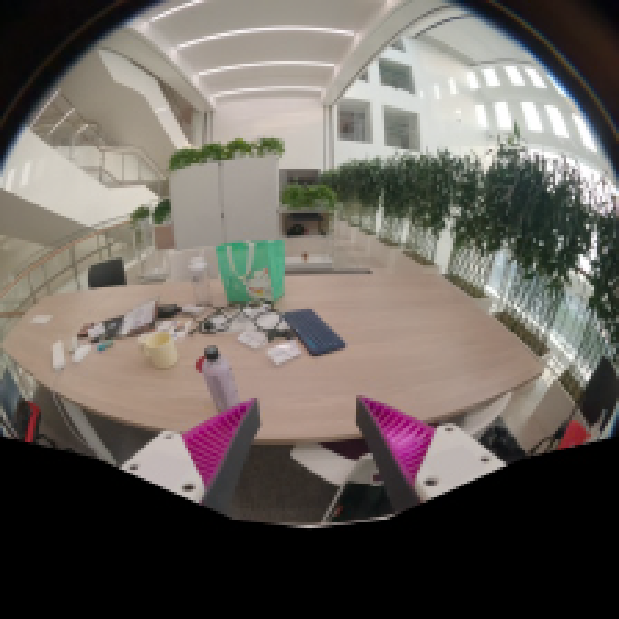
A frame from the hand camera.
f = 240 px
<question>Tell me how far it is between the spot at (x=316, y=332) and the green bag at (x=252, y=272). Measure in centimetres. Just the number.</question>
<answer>38.0</answer>
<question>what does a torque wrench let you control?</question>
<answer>how tightly a bolt is turned</answer>
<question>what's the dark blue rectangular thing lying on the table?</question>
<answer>a keyboard</answer>
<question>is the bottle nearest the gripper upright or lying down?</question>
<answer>upright</answer>
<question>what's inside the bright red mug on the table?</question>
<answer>the mug is pale yellow, not red</answer>
